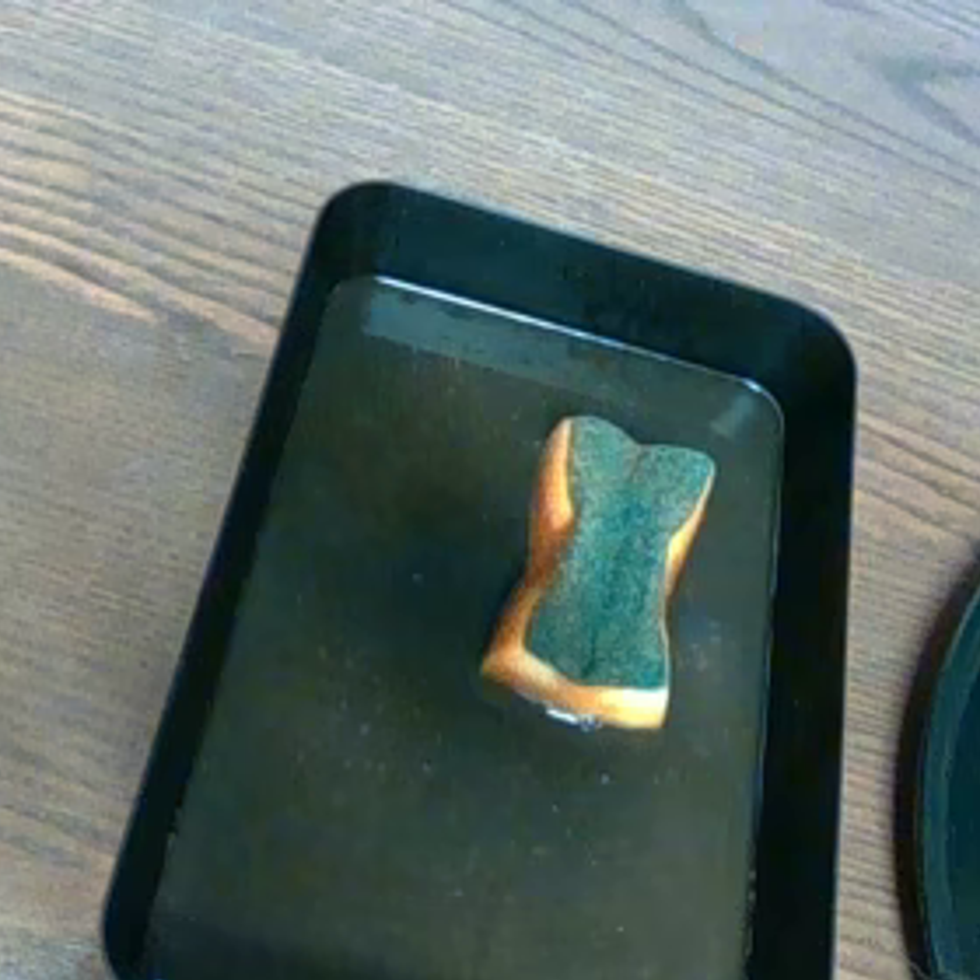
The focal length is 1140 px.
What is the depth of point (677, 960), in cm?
33.1
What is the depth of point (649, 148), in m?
0.458
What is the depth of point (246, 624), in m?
0.343
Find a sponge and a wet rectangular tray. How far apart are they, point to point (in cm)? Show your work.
Sponge: pixel (579, 649), depth ≈ 33.2 cm
Wet rectangular tray: pixel (470, 894), depth ≈ 32.6 cm
Offset in the image plane ≈ 7.7 cm
Depth offset = 33.2 - 32.6 = 0.6 cm
Total distance = sqrt(offset in the image plane^2 + depth offset^2) = sqrt(7.7^2 + 0.6^2) = 7.7 cm
